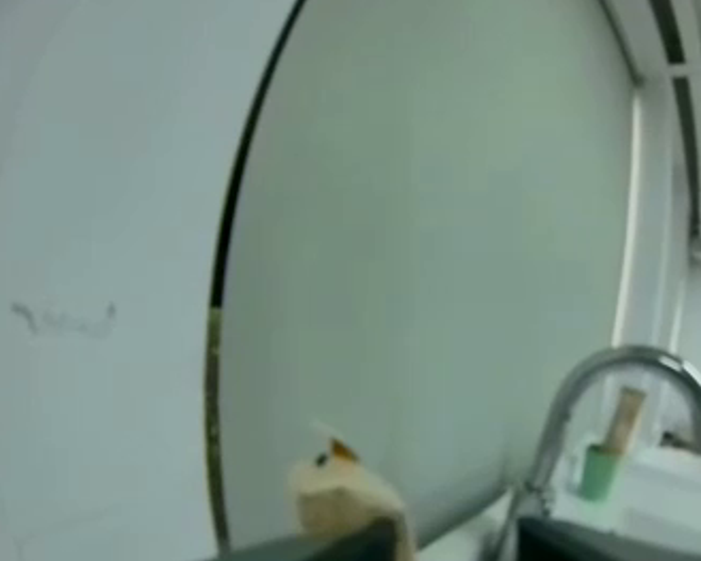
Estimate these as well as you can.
**Is pixel (527, 154) nearer the camera than pixel (388, 333), or is it the reverse?**
pixel (388, 333)

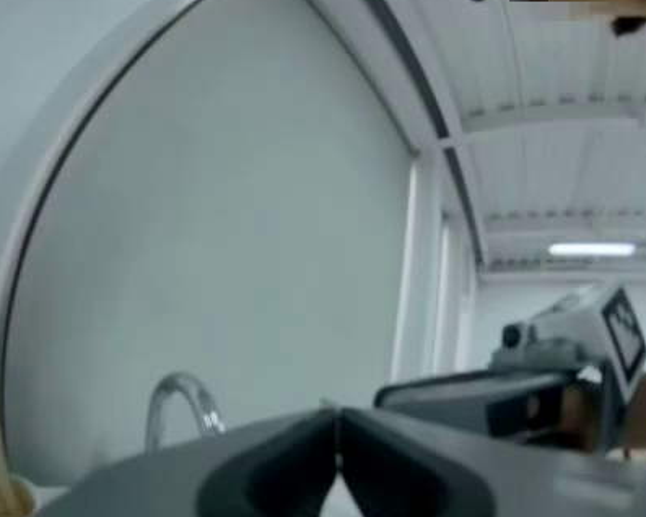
**Is pixel (402, 221) nearer the camera than pixel (179, 438), or is it the reverse?**
pixel (179, 438)

